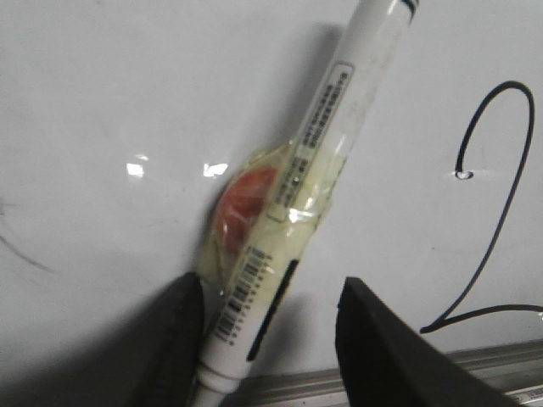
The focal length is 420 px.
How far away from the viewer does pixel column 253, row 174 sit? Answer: 4.3 inches.
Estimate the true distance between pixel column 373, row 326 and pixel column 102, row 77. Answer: 3.3 inches.
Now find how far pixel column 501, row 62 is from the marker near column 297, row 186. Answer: 3.9 inches.
